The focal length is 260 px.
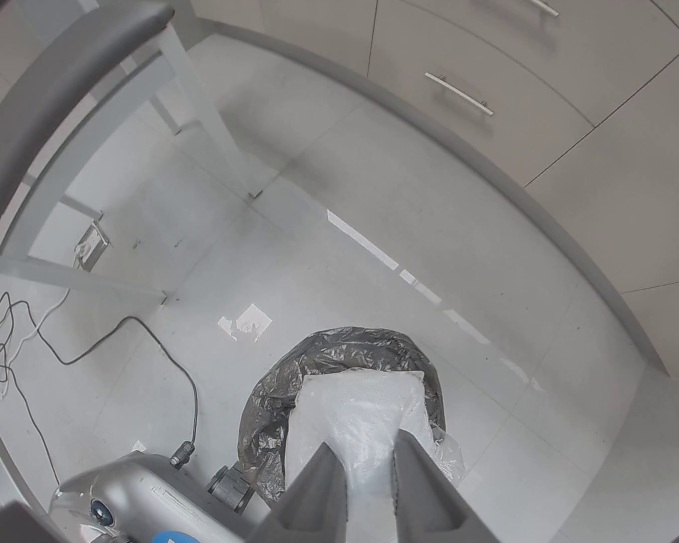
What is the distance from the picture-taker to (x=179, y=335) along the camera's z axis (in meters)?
0.53

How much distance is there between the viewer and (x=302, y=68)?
0.71 meters

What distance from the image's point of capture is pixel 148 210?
1.973 ft

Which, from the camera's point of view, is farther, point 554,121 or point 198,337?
point 198,337

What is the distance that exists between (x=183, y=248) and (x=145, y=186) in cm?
25.3

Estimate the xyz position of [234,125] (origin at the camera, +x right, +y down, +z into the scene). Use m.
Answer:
(-0.296, -0.410, 0.662)

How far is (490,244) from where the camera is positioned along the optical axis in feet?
1.88

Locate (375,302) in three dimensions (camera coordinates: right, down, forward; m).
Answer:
(0.076, 0.066, 0.543)

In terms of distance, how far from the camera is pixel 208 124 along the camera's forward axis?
36.6 cm

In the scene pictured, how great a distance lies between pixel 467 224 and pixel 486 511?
0.74 m

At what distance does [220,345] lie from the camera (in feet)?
1.71

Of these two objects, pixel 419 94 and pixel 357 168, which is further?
pixel 357 168

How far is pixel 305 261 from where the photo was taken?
1.856 feet

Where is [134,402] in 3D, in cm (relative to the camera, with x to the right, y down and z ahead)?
(-50.5, 29.9, 48.5)

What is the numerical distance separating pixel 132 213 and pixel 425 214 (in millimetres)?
766

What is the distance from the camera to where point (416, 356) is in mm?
298

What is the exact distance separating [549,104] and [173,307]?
844mm

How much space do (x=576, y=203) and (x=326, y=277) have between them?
22.02 inches

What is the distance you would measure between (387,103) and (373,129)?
0.10m

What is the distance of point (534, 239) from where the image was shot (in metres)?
0.58
